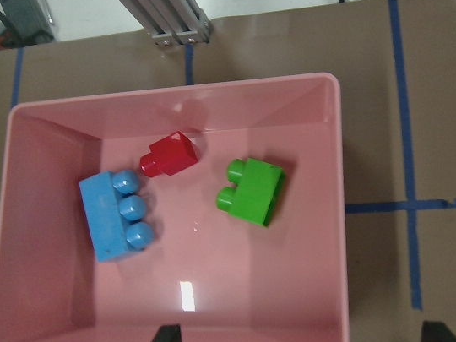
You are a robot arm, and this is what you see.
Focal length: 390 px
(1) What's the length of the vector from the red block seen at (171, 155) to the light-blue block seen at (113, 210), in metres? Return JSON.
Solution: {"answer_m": 0.087}
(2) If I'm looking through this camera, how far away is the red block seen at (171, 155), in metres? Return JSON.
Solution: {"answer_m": 0.427}
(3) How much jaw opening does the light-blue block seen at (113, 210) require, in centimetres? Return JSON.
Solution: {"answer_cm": 6.4}
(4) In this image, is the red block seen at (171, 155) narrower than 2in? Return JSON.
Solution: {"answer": true}
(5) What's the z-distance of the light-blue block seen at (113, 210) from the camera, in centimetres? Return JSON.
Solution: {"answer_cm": 42.6}
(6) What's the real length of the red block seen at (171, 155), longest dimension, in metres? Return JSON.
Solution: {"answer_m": 0.063}
